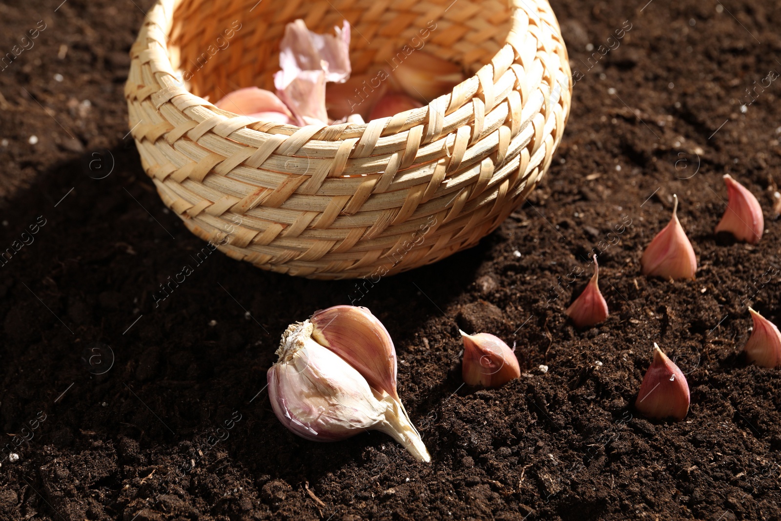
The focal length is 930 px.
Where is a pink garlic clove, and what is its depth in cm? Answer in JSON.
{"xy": [670, 252], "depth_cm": 35.8}
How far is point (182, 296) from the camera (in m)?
0.376
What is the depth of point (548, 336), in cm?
35.0
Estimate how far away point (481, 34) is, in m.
0.394
